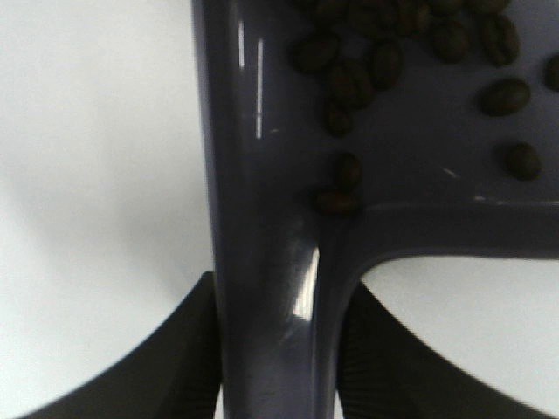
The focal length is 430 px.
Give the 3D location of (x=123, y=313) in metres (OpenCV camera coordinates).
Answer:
(-0.049, 0.040, 0.139)

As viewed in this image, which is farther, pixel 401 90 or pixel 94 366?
pixel 94 366

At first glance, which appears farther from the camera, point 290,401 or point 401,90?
point 290,401

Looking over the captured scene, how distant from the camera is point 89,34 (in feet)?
0.333

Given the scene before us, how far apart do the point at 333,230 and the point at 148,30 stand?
0.235ft

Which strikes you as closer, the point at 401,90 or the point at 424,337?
the point at 401,90

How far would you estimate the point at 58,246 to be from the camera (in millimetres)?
130

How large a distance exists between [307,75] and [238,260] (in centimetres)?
5.8

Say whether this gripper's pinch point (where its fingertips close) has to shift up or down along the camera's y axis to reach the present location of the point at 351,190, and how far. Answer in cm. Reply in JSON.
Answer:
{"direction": "up", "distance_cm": 3.2}

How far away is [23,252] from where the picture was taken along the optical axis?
0.132m

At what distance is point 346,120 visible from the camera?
4.43 inches

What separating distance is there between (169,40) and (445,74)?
68mm

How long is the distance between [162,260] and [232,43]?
65 mm

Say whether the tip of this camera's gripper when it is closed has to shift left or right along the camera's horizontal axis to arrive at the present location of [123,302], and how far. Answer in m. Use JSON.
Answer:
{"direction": "left", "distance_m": 0.049}

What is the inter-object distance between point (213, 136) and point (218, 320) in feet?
0.157

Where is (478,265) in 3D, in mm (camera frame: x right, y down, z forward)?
(56, 21, 122)

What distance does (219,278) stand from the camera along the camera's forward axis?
11.3 centimetres

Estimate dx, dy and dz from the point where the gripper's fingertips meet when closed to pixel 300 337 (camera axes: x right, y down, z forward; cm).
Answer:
(0.7, 1.5, 1.7)

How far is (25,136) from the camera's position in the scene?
0.376ft

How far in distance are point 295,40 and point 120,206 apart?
65 millimetres

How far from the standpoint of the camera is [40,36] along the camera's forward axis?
102mm

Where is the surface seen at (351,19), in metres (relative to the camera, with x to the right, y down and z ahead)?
(0.018, -0.041, 0.103)

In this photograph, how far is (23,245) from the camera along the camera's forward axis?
13.0 cm

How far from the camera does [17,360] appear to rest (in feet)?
0.503

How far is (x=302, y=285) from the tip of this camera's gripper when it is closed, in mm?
14
